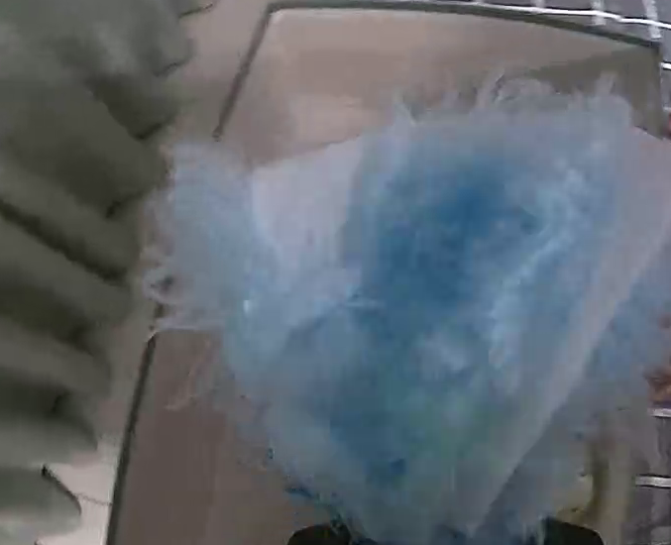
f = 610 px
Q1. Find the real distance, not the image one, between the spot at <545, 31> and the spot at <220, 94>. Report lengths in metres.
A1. They're about 0.935 metres apart.

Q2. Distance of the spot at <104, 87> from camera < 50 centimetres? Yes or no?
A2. no

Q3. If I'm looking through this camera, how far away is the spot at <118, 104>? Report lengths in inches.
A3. Its depth is about 38.6 inches.

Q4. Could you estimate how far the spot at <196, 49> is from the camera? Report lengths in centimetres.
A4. I'd say 117.5 centimetres.

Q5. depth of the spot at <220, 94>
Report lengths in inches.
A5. Estimated at 44.3 inches.

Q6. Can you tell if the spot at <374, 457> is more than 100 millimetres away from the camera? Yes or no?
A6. no

